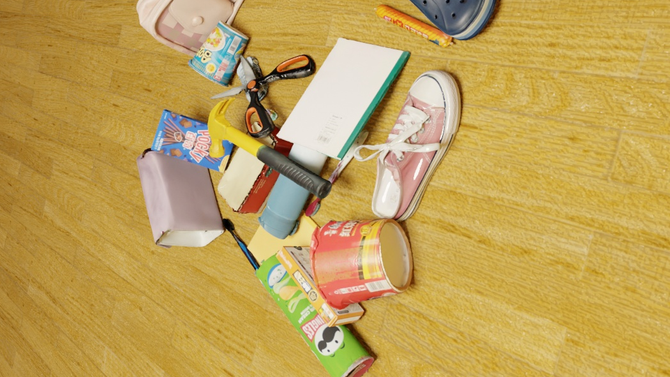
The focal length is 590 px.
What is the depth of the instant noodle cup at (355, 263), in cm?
87.5
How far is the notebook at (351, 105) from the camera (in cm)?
95.6
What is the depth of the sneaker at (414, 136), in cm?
86.3
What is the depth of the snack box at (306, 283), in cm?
94.9
